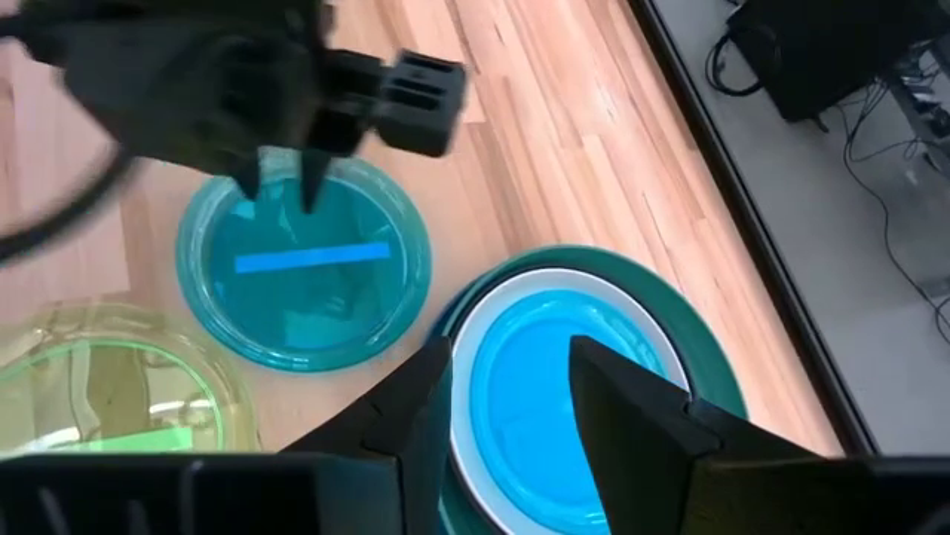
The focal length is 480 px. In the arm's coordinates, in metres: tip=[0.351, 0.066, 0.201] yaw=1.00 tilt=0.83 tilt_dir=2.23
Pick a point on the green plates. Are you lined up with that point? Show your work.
Green plates: pixel (110, 394)
Where the gripper would land if lowered vertically: (371, 430)
Gap right in the picture ≈ -0.140 m
Gap up in the picture ≈ 0.014 m
Picture right, in the arm's axes = (cos(yaw), sin(yaw)) = (cos(1.00), sin(1.00)) = (0.540, 0.841)
Picture up, in the arm's axes = (-sin(yaw), cos(yaw)) = (-0.841, 0.540)
Move = gap right * picture right + gap up * picture up = -0.140 * (0.540, 0.841) + 0.014 * (-0.841, 0.540) = (-0.087, -0.110) m
Goal = tip + move = (0.351, 0.066) + (-0.087, -0.110) = (0.264, -0.044) m
Distance to move = sqrt((-0.087)^2 + (-0.110)^2) = 0.140 m
Lined up (within 0.02 m)? 0.140 >= 0.02, so no
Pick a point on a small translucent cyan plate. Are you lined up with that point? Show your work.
Small translucent cyan plate: pixel (305, 275)
Where the gripper would land if lowered vertically: (371, 430)
Gap right in the picture ≈ -0.052 m
Gap up in the picture ≈ 0.095 m
Picture right, in the arm's axes = (cos(yaw), sin(yaw)) = (cos(1.00), sin(1.00)) = (0.540, 0.841)
Picture up, in the arm's axes = (-sin(yaw), cos(yaw)) = (-0.841, 0.540)
Move = gap right * picture right + gap up * picture up = -0.052 * (0.540, 0.841) + 0.095 * (-0.841, 0.540) = (-0.108, 0.008) m
Goal = tip + move = (0.351, 0.066) + (-0.108, 0.008) = (0.243, 0.074) m
Distance to move = sqrt((-0.108)^2 + 0.008^2) = 0.108 m
Lined up (within 0.02 m)? 0.108 >= 0.02, so no
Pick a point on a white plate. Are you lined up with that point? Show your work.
White plate: pixel (468, 431)
Where the gripper would land if lowered vertically: (371, 430)
Gap right in the picture ≈ 0.051 m
Gap up in the picture ≈ -0.002 m
Picture right, in the arm's axes = (cos(yaw), sin(yaw)) = (cos(1.00), sin(1.00)) = (0.540, 0.841)
Picture up, in the arm's axes = (-sin(yaw), cos(yaw)) = (-0.841, 0.540)
Move = gap right * picture right + gap up * picture up = 0.051 * (0.540, 0.841) + (-0.002) * (-0.841, 0.540) = (0.029, 0.042) m
Goal = tip + move = (0.351, 0.066) + (0.029, 0.042) = (0.380, 0.108) m
Distance to move = sqrt(0.029^2 + 0.042^2) = 0.051 m
Lined up (within 0.02 m)? 0.051 >= 0.02, so no
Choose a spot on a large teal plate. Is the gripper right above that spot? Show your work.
Large teal plate: pixel (676, 335)
Where the gripper would land if lowered vertically: (371, 430)
Gap right in the picture ≈ 0.219 m
Gap up in the picture ≈ 0.073 m
Picture right, in the arm's axes = (cos(yaw), sin(yaw)) = (cos(1.00), sin(1.00)) = (0.540, 0.841)
Picture up, in the arm's axes = (-sin(yaw), cos(yaw)) = (-0.841, 0.540)
Move = gap right * picture right + gap up * picture up = 0.219 * (0.540, 0.841) + 0.073 * (-0.841, 0.540) = (0.057, 0.224) m
Goal = tip + move = (0.351, 0.066) + (0.057, 0.224) = (0.408, 0.290) m
Distance to move = sqrt(0.057^2 + 0.224^2) = 0.231 m
Lined up (within 0.02 m)? 0.231 >= 0.02, so no
